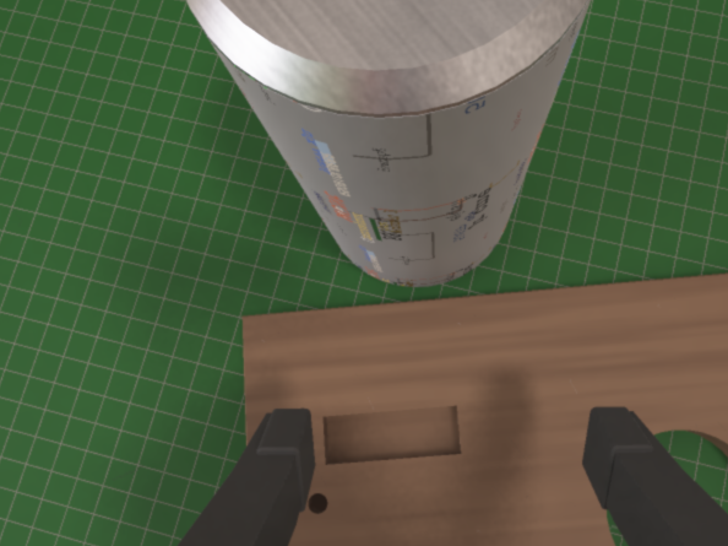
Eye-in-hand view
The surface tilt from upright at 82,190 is 90 degrees.
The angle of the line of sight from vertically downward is 16 degrees.
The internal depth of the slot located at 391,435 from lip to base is 0.6 cm.
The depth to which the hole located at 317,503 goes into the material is 0.6 cm.
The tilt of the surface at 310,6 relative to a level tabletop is 0 degrees.
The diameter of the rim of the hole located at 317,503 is 0.6 cm.
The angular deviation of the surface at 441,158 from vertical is 0 degrees.
